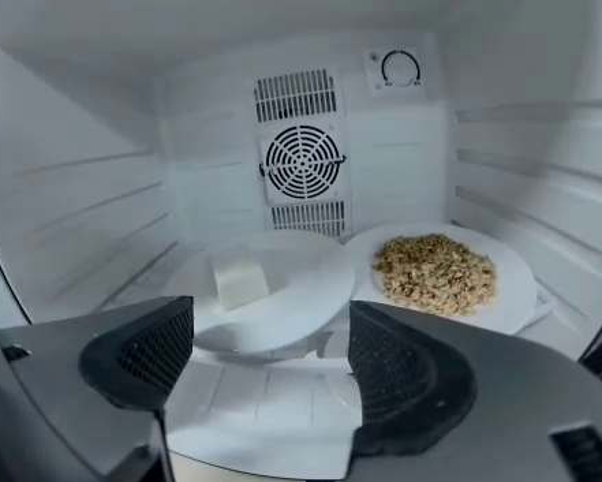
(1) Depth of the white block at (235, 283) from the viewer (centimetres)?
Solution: Depth: 13.5cm.
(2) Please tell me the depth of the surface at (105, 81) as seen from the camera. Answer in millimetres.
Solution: Depth: 102mm.
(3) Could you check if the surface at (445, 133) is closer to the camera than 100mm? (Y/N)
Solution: N
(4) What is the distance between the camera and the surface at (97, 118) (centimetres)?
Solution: 10.9cm, roughly.
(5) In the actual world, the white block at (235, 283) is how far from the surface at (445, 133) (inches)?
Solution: Roughly 10.2in in a straight line.
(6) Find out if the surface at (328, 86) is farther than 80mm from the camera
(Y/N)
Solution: Y
